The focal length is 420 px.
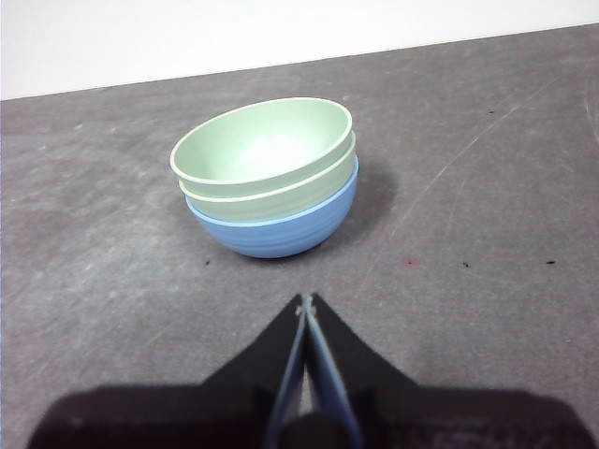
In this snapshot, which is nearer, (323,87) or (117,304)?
(117,304)

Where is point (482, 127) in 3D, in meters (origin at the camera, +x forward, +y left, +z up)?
(0.444, -0.184, 0.100)

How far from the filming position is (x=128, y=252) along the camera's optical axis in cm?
37.0

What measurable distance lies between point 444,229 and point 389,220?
4.3 cm

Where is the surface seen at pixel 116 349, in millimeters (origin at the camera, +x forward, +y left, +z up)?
(282, 127, -84)

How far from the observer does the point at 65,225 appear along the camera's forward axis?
0.424m

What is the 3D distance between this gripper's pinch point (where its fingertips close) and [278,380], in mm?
53

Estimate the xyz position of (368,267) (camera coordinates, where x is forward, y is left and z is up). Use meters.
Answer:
(0.305, -0.044, -0.032)

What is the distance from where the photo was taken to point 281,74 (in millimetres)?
718

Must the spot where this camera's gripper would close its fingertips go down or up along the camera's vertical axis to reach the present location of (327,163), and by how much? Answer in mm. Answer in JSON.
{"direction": "up", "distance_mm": 64}

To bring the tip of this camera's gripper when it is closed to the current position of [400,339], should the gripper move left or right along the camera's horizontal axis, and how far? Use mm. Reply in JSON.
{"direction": "right", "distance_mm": 55}

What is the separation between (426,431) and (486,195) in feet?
1.073

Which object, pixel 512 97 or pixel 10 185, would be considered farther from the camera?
pixel 10 185

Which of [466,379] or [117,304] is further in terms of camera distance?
[117,304]

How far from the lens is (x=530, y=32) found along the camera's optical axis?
673 mm

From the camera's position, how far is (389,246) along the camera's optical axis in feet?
1.047

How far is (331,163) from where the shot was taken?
0.275 metres

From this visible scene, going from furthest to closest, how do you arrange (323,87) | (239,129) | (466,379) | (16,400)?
(323,87) > (239,129) > (16,400) > (466,379)

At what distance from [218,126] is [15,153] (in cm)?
43.8

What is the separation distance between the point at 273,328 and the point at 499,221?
268 millimetres

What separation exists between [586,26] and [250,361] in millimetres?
795

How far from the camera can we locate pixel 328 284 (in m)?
0.298

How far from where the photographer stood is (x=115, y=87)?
0.827m

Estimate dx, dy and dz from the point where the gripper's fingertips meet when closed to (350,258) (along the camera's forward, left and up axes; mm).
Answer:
(182, -33, -1)

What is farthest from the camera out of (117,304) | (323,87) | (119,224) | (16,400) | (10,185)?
(323,87)

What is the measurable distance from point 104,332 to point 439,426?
0.295 metres

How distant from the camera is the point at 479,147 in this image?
0.413 metres
